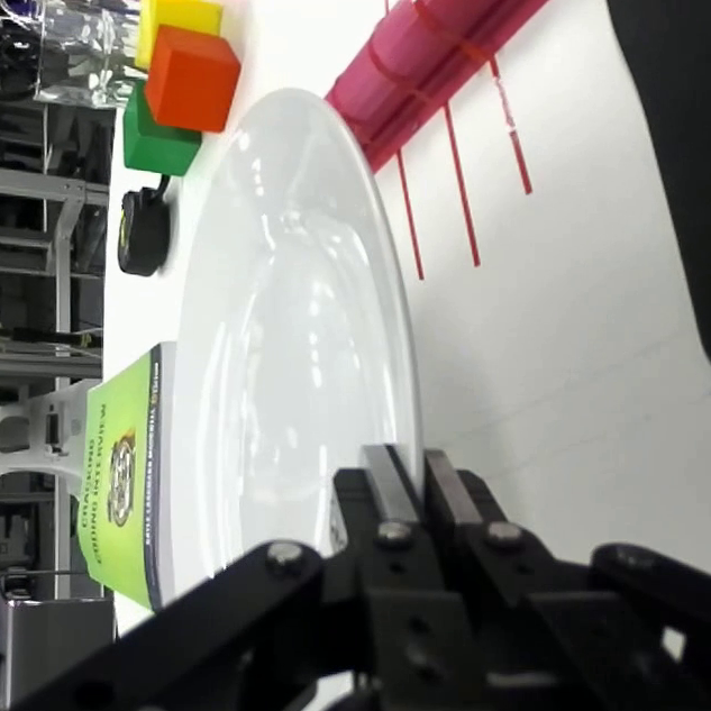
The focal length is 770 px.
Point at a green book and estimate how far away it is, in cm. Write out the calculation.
Location: (122, 520)
Edge pixels: (116, 591), (136, 361)
Apparent size = √((136 − 116)² + (591 − 361)²) = 231 px
Actual size ≈ 18.0 cm
Depth = focal length × actual size ÷ apparent size = 770 × 18.0 ÷ 231 = 60.0 cm
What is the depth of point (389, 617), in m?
0.098
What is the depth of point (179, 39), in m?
0.518
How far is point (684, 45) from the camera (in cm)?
19.9
